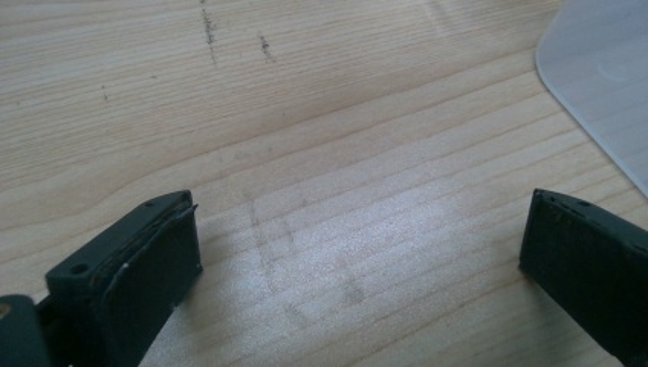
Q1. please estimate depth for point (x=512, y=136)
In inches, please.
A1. Roughly 4.6 in from the viewpoint.

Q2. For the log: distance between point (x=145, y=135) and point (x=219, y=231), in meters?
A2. Somewhere around 0.047 m.

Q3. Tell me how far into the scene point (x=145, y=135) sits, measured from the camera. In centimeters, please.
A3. It's about 11.7 cm away.

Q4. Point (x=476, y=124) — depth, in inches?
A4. Somewhere near 4.7 in.

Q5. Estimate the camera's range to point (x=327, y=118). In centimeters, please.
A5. I'd estimate 12.0 cm.

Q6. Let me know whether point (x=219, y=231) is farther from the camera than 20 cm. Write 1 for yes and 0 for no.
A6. 0

